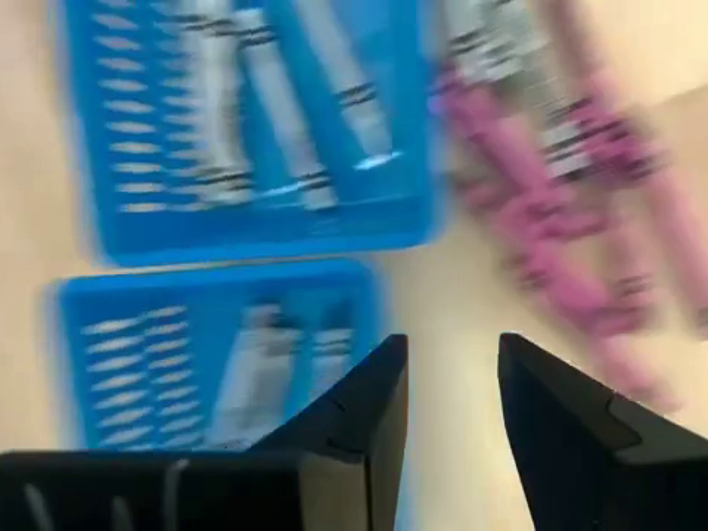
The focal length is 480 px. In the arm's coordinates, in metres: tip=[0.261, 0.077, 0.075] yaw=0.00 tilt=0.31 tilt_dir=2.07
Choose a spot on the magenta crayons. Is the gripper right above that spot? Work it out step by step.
Magenta crayons: pixel (536, 192)
Spot straight below the gripper: (471, 297)
Offset right in the image ≈ 0.024 m
Offset up in the image ≈ 0.041 m
Image right, in the arm's axes = (cos(yaw), sin(yaw)) = (cos(0.00), sin(0.00)) = (1.000, 0.000)
Image up, in the arm's axes = (-sin(yaw), cos(yaw)) = (0.000, 1.000)
Move = offset right · image right + offset up · image up = 0.024 · (1.000, 0.000) + 0.041 · (0.000, 1.000) = (0.024, 0.041) m
Goal = tip + move = (0.261, 0.077) + (0.024, 0.041) = (0.285, 0.118) m
Length of the move = √(0.024² + 0.041²) = 0.048 m
Lined up (within 0.02 m)? 0.048 ≥ 0.02, so no
